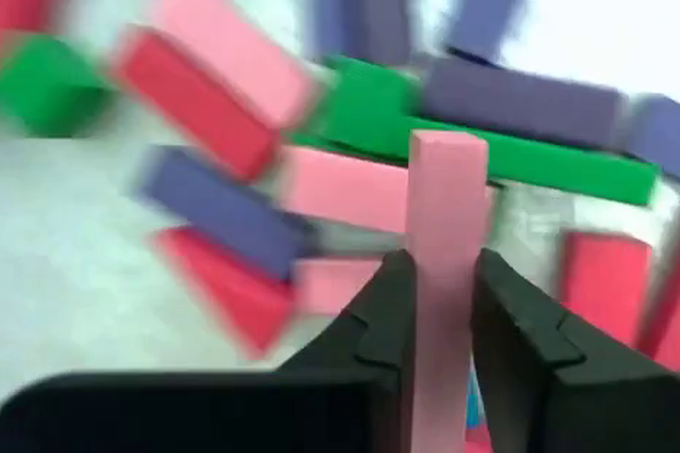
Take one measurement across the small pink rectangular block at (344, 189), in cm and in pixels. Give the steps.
True size ~ 2.3 cm
Edge pixels: (338, 220), (351, 159)
Apparent size = sqrt((351 - 338)**2 + (220 - 159)**2) = 62 px
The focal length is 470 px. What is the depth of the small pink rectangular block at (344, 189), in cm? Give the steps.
Distance from the camera = focal length * true size / apparent size = 470 * 2.3 / 62 = 17.4 cm
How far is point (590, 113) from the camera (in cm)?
17.8
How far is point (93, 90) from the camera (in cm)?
19.0
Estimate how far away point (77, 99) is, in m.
0.186
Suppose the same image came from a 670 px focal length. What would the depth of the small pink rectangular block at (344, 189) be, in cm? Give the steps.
Distance from the camera = focal length * true size / apparent size = 670 * 2.3 / 62 = 24.9 cm
